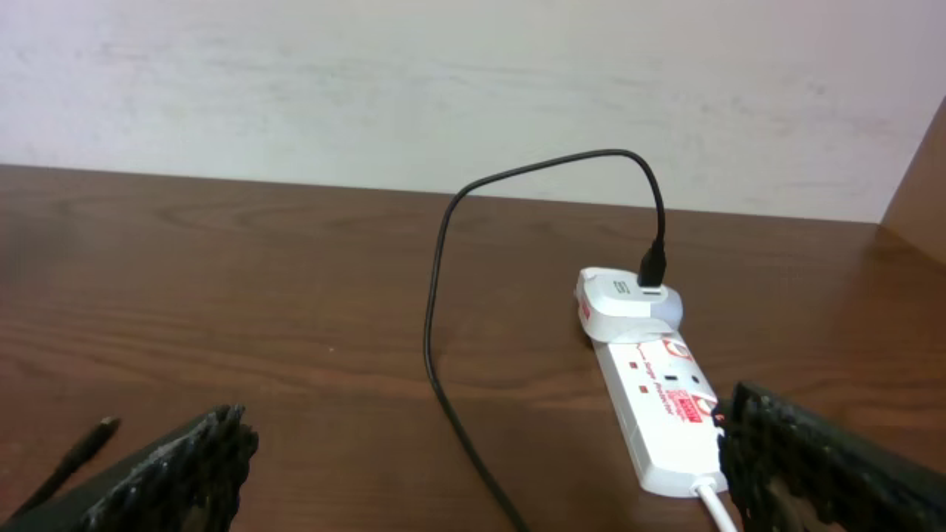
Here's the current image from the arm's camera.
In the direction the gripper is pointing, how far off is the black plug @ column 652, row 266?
~23.6 centimetres

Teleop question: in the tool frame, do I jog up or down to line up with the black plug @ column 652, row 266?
Down

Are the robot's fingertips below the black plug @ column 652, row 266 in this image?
Yes

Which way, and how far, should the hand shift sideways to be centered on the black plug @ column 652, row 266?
Right by 12.8 centimetres

